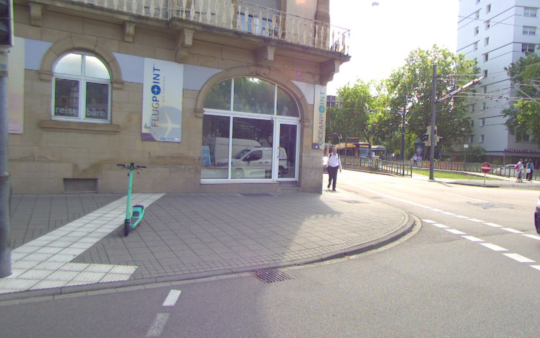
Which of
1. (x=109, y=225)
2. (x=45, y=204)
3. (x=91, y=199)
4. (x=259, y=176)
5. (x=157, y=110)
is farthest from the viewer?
(x=259, y=176)

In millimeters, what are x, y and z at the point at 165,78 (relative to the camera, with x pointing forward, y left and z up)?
(10885, 2983, 2487)

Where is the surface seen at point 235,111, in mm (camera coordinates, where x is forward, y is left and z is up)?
(12240, 1106, 1776)

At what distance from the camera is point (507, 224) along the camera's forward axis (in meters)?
8.60

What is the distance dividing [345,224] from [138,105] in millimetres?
6500

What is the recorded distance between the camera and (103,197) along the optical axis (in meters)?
9.37

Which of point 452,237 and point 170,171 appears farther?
point 170,171

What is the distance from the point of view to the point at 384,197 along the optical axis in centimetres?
1456

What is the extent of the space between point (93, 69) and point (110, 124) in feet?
4.80

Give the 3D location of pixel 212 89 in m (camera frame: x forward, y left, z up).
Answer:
(11.60, 1.75, 2.35)

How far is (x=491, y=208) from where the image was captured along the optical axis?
1173 centimetres

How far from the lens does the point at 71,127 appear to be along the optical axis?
9787 millimetres

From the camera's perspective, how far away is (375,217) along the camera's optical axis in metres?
8.73

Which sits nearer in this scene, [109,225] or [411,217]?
[109,225]

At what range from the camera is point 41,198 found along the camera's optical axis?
8730 mm

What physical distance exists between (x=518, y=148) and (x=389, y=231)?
207 feet

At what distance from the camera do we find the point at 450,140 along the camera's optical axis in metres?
75.2

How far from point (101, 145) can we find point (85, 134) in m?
0.44

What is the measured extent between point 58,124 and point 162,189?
3054 mm

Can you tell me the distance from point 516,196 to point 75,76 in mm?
16433

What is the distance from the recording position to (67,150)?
32.2ft

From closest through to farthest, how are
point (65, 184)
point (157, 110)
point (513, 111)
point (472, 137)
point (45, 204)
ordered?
point (45, 204) < point (65, 184) < point (157, 110) < point (513, 111) < point (472, 137)

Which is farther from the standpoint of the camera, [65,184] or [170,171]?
[170,171]
